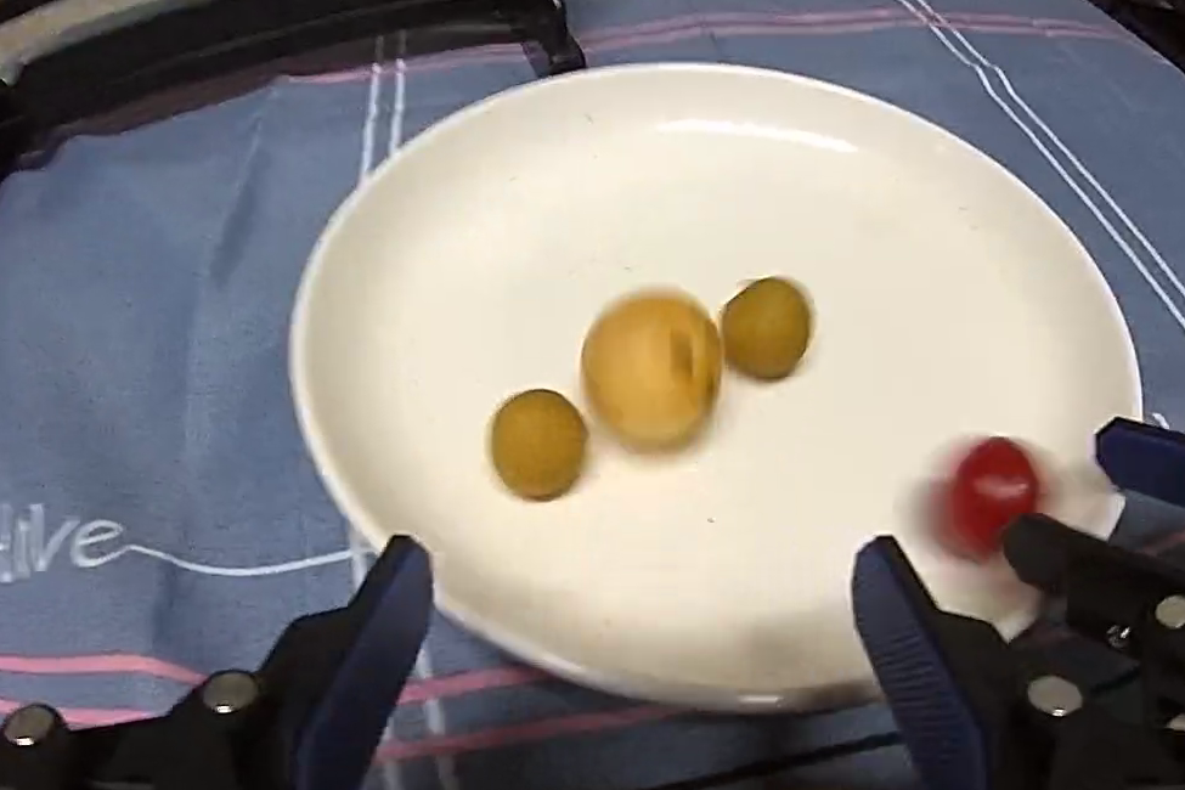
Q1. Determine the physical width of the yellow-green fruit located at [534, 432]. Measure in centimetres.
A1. 2.3cm

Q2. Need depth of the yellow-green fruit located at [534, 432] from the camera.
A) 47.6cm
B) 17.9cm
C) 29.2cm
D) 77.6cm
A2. B)

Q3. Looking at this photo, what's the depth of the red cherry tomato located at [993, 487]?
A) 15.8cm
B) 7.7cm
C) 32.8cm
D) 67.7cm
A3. A)

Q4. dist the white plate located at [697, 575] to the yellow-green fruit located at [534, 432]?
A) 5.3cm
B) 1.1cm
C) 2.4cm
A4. A)

